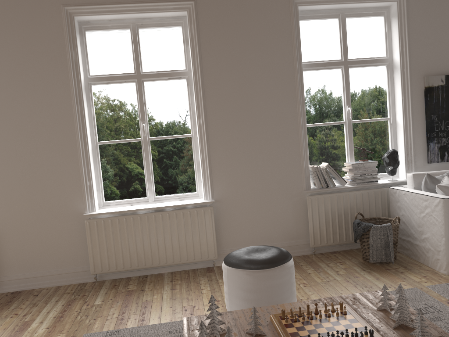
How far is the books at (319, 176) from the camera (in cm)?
405.4
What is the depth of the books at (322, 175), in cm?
406.0
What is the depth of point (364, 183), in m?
4.111
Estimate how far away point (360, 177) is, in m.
4.123
